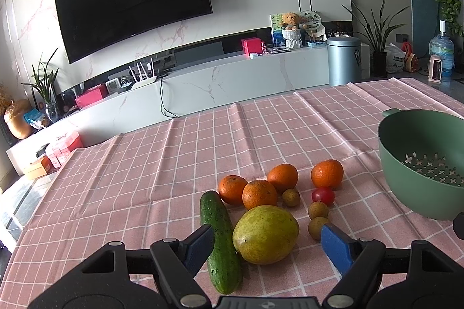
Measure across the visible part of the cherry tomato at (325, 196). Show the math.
Real span ≈ 3.0 cm
Edges: (312, 192), (334, 199)
Apparent span = √((334 - 312)² + (199 - 192)²) = 23 px
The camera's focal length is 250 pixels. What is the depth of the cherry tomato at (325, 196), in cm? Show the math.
Distance from the camera = focal length × real span / apparent span = 250 × 3.0 / 23 = 32.6 cm
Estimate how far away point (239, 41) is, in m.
1.823
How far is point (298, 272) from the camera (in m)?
0.250
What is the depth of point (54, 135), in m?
1.481
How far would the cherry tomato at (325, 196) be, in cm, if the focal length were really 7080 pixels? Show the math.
Distance from the camera = focal length × real span / apparent span = 7080 × 3.0 / 23 = 923.5 cm
